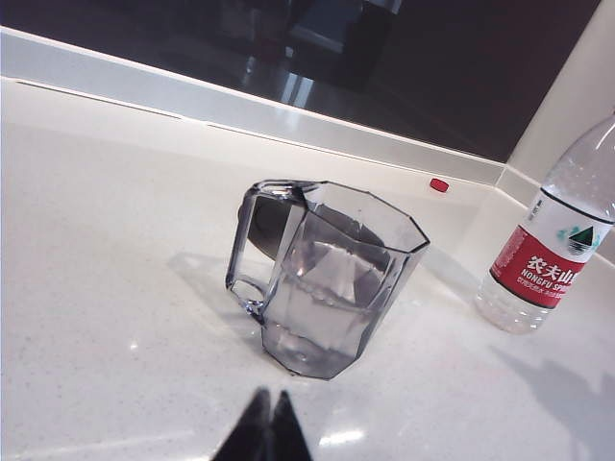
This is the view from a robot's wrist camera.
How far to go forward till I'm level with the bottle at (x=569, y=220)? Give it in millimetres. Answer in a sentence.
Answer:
The bottle at (x=569, y=220) lies ahead of the gripper tips, along the gripper axis, by 261 millimetres.
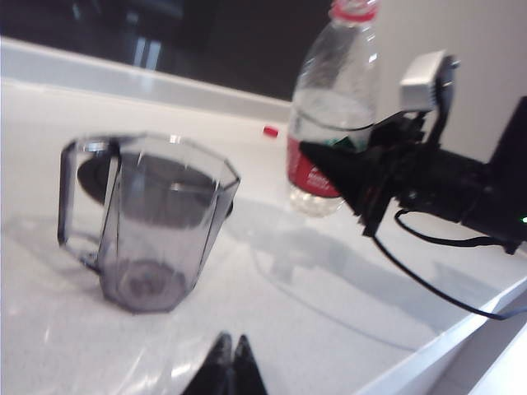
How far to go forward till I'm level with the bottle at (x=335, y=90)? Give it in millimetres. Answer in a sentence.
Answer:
The bottle at (x=335, y=90) lies ahead of the gripper tips, along the gripper axis, by 249 millimetres.
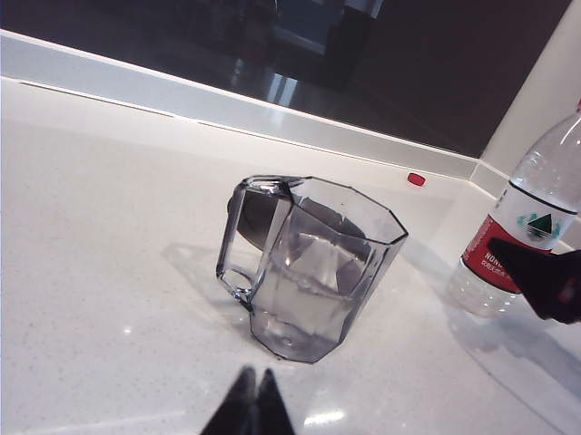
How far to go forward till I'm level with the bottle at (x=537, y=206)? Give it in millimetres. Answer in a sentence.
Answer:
The bottle at (x=537, y=206) lies ahead of the gripper tips, along the gripper axis, by 259 millimetres.
